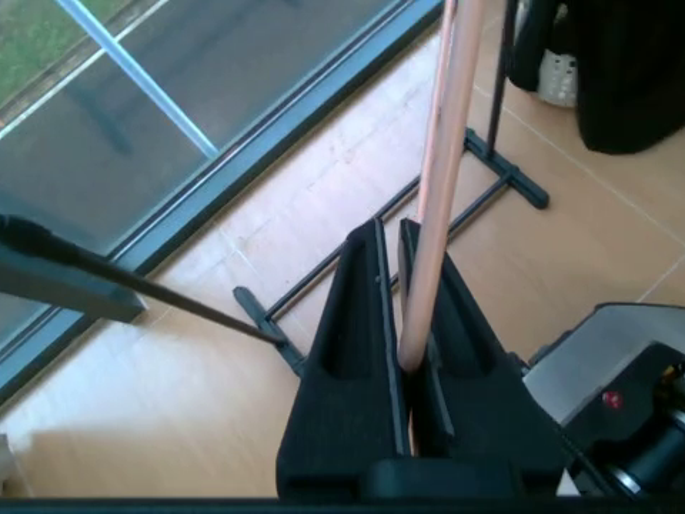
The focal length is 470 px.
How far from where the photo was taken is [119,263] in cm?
132.0

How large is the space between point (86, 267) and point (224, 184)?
2.581 ft

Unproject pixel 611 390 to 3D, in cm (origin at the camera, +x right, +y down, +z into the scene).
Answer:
(47.2, 23.4, 79.4)

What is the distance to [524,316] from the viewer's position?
1.091 metres

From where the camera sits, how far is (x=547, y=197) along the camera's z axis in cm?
114.4

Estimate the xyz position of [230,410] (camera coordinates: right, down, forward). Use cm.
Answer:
(-28.4, 39.0, 118.4)

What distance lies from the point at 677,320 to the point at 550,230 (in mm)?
392

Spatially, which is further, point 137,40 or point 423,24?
point 423,24

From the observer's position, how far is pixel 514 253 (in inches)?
44.96

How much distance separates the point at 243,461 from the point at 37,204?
30.43 inches

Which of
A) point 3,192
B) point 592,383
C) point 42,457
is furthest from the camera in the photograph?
point 42,457

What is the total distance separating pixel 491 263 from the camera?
114.6cm

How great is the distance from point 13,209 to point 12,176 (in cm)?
9.5

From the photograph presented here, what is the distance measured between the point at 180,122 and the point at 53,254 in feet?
2.449

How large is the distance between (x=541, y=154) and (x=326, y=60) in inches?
26.01

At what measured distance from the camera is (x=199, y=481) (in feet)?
3.751

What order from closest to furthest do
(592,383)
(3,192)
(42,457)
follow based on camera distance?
(592,383) → (3,192) → (42,457)

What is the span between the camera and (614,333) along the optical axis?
2.680 ft

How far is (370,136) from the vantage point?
1.330 metres

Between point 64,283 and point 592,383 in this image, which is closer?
point 592,383

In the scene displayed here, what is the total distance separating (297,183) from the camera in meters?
1.341

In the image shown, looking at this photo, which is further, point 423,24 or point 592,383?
point 423,24

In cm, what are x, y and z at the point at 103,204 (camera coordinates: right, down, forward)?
(-61.2, -13.3, 120.4)
